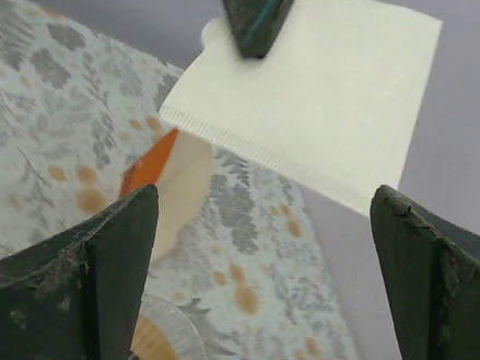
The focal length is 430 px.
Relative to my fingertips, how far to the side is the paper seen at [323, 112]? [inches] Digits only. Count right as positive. 1
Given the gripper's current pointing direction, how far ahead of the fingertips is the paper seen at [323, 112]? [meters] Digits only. 0.06
